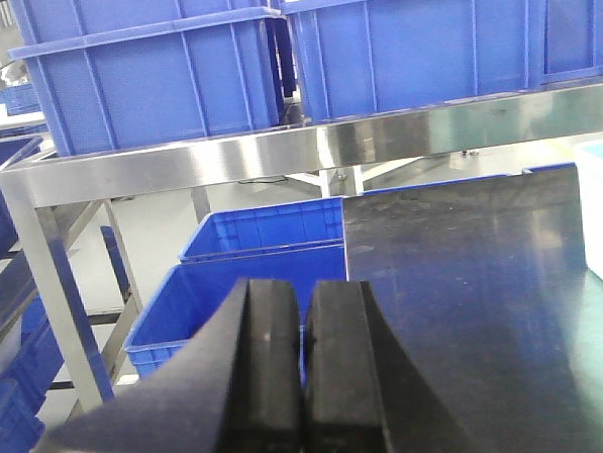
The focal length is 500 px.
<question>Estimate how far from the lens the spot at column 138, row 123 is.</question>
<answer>69.3 cm.</answer>
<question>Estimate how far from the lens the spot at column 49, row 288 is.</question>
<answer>74.6 cm.</answer>
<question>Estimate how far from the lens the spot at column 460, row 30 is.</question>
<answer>64.7 cm.</answer>
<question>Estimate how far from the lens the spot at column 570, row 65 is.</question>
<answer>75.9 cm.</answer>
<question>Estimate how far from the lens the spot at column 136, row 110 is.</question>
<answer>68.6 cm.</answer>
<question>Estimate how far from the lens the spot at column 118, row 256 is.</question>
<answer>148.0 cm.</answer>
